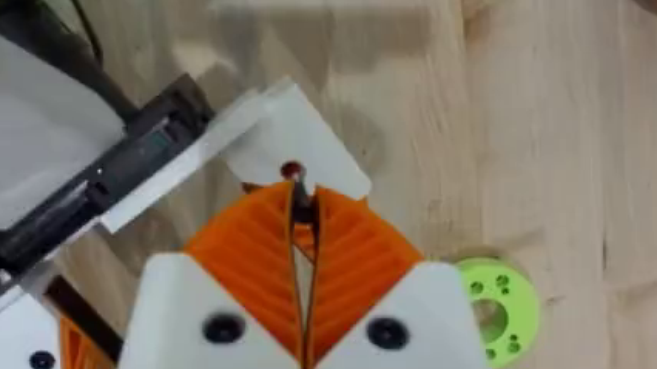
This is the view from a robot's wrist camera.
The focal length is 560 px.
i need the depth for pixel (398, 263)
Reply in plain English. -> I'd estimate 16.7 cm.
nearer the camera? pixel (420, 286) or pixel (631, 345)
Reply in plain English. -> It's pixel (420, 286).
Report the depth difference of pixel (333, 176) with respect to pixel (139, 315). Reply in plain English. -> Something like 8.3 cm.
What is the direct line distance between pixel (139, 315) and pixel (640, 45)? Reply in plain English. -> Close to 39.3 cm.
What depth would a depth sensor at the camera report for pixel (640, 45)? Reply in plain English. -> I'd estimate 40.2 cm.
